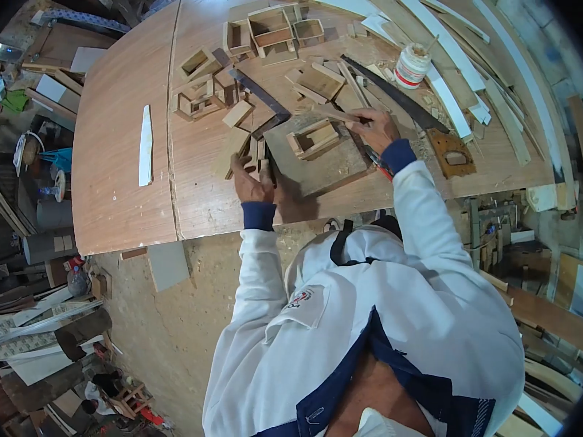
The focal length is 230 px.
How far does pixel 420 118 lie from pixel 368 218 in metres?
0.840

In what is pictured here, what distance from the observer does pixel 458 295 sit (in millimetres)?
219

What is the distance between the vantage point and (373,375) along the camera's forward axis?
156 mm

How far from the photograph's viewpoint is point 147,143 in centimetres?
62.7

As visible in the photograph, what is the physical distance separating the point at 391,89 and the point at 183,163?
62.9cm

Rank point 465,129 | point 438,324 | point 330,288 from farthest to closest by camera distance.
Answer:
point 465,129
point 330,288
point 438,324

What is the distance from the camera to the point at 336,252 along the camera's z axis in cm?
41.3

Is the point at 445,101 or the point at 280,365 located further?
the point at 445,101

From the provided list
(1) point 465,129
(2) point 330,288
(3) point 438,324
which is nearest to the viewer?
(3) point 438,324

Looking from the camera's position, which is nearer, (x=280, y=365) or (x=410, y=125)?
(x=280, y=365)

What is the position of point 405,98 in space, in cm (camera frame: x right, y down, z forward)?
(30.6, -31.9, 47.9)

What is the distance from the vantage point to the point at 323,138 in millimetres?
469

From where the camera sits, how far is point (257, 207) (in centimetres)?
43.1

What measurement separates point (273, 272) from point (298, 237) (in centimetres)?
91.6

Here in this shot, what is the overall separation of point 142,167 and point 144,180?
4.8 centimetres

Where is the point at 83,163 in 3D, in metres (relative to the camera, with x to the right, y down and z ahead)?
(-1.034, -0.292, 0.732)

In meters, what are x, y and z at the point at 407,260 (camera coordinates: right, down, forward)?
(0.231, 0.080, 0.396)

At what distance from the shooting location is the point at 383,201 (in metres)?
0.520

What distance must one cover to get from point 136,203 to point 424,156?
2.977ft

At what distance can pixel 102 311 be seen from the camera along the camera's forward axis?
1768 millimetres

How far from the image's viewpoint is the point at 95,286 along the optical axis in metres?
1.506

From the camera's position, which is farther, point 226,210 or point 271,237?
point 226,210

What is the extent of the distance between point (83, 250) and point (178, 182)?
77.1 cm
